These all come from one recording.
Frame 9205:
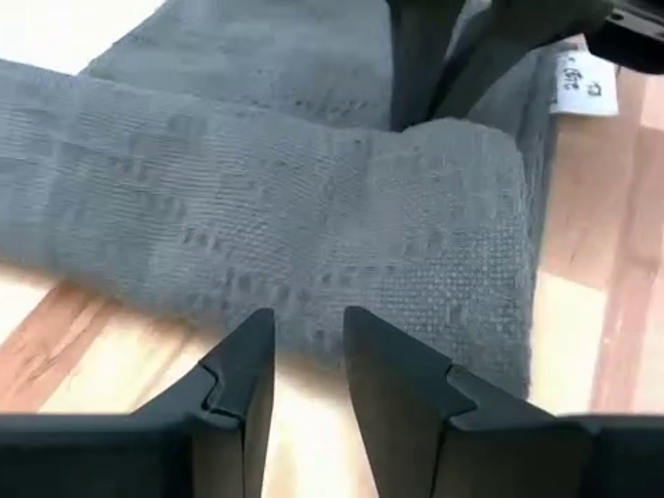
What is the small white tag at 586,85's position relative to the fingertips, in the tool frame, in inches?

5.9 to the right, 2.3 up, 5.7 forward

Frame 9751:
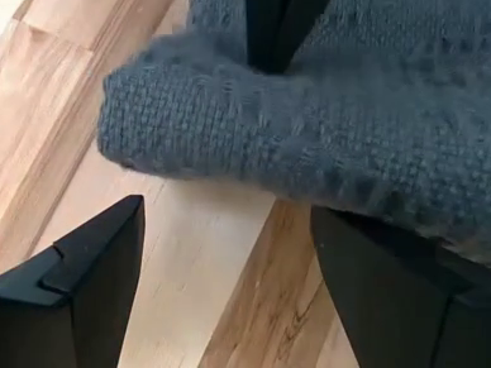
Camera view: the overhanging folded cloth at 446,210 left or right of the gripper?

right

